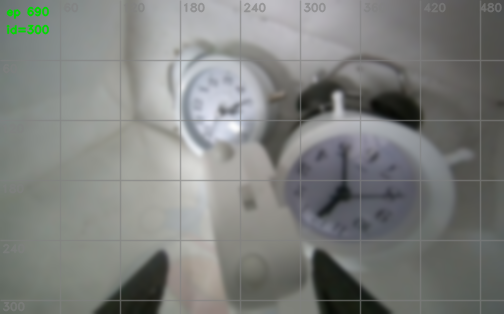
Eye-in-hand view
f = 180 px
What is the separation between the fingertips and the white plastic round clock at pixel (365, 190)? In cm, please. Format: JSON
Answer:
{"estimate_cm": 8.1}
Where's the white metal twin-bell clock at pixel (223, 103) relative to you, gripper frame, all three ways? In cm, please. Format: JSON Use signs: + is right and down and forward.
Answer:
{"right_cm": -1.9, "down_cm": -6.1, "forward_cm": 8.0}
